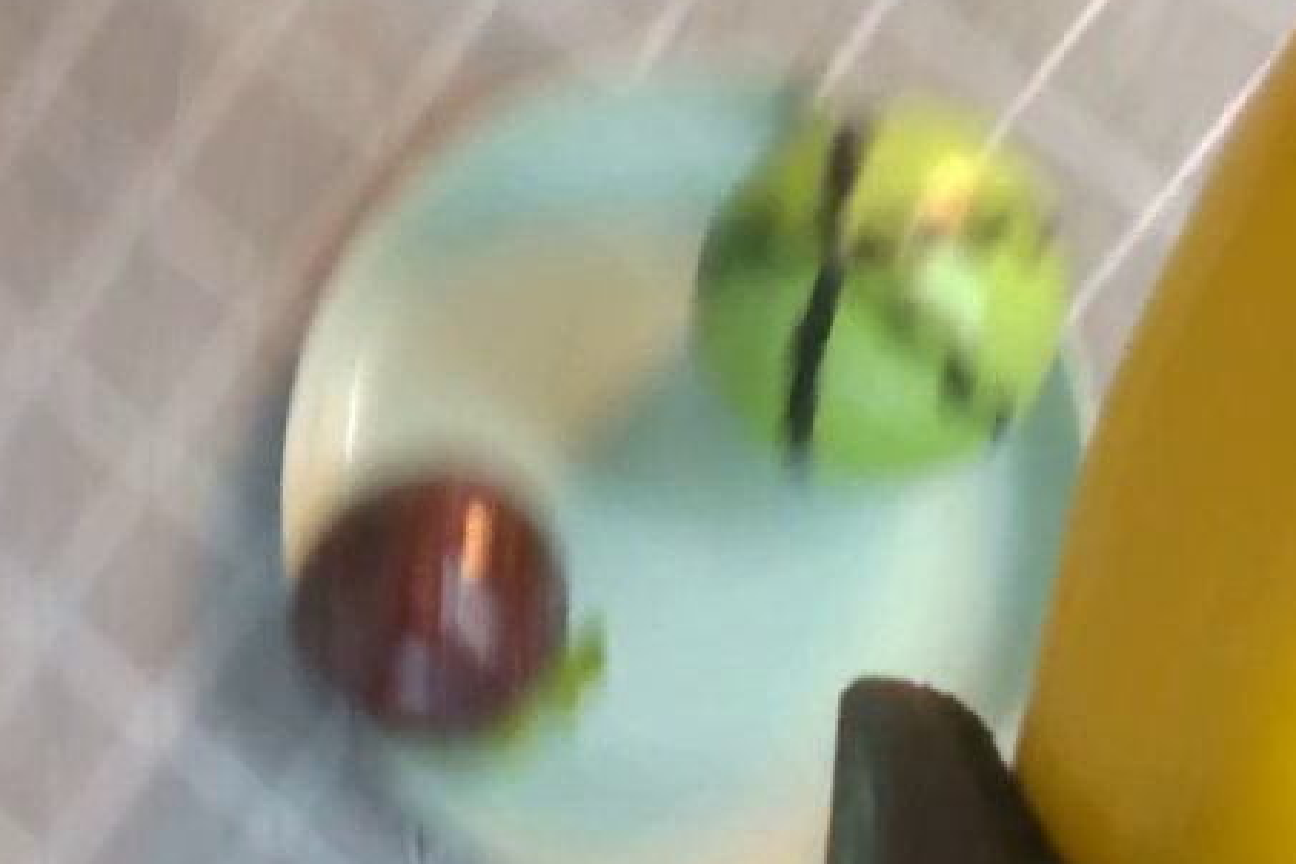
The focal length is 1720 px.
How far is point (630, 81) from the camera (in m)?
0.437
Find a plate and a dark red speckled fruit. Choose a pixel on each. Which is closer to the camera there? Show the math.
Plate: pixel (502, 324), depth ≈ 45.6 cm
Dark red speckled fruit: pixel (433, 599), depth ≈ 41.4 cm
Depths: 41.4 < 45.6
Closer to the camera: dark red speckled fruit
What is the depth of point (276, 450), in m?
0.469
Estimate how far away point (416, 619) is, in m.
0.414
